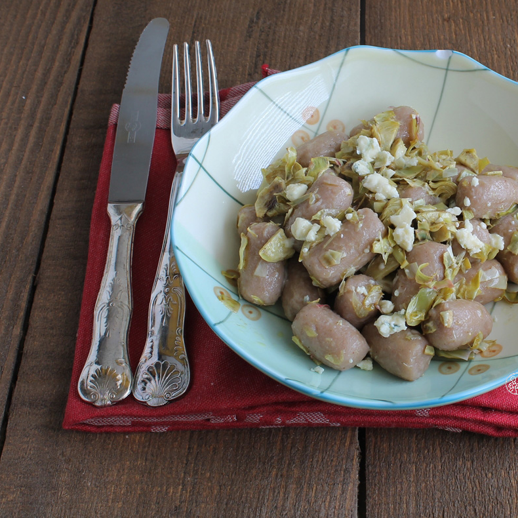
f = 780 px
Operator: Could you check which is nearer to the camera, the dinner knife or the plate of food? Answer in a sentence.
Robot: That would be the plate of food.
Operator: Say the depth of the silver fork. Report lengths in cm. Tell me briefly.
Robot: 39.8 centimeters or so.
